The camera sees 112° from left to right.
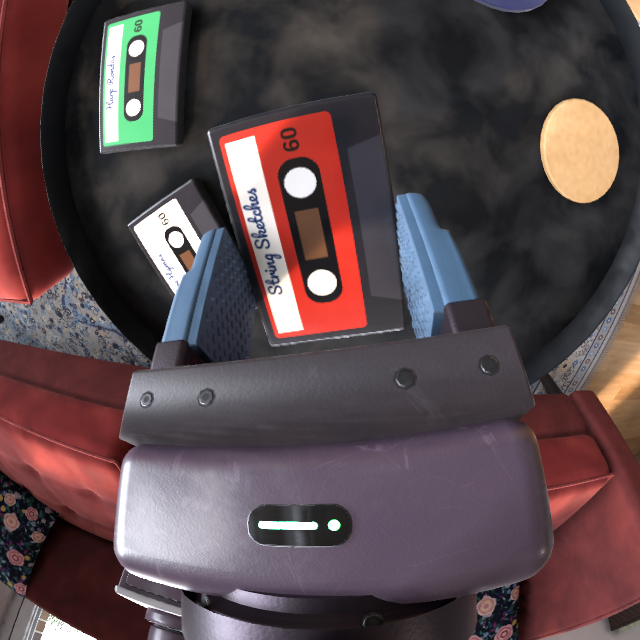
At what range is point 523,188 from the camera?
7.01 inches

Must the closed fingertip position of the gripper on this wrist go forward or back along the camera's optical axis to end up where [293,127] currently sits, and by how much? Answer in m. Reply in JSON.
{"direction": "back", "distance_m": 0.026}

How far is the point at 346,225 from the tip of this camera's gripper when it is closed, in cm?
1.5

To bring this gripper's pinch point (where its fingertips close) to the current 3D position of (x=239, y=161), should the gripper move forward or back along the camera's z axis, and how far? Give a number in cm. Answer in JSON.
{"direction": "back", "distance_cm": 1.9}

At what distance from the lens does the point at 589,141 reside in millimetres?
147

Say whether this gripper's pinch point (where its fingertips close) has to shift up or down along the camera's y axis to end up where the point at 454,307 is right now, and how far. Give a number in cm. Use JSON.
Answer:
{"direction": "down", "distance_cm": 2.6}

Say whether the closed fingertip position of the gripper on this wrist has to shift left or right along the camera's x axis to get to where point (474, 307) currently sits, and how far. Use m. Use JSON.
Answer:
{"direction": "right", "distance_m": 0.038}

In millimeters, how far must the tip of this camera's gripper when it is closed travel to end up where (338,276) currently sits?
15

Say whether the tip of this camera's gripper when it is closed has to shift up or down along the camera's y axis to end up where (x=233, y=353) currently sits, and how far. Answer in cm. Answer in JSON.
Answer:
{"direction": "down", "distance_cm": 4.1}

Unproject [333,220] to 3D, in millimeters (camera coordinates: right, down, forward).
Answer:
(5, -38, 120)

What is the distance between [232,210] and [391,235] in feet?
0.205

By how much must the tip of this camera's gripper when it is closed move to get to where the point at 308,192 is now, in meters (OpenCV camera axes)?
(-0.003, -0.018, -0.013)

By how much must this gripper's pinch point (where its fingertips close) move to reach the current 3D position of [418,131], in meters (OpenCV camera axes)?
(0.060, -0.083, 0.040)

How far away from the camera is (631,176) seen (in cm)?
15.5

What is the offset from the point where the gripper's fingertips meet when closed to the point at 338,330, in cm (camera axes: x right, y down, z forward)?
(0.9, 3.4, 1.8)

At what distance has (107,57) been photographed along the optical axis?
133 millimetres

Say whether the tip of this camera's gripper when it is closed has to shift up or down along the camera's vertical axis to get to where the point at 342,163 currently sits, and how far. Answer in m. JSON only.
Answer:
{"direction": "up", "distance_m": 0.027}

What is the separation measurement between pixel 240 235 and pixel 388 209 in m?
0.058

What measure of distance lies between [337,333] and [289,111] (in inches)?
3.71

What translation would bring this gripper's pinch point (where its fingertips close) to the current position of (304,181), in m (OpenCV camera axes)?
(-0.005, -0.021, -0.015)
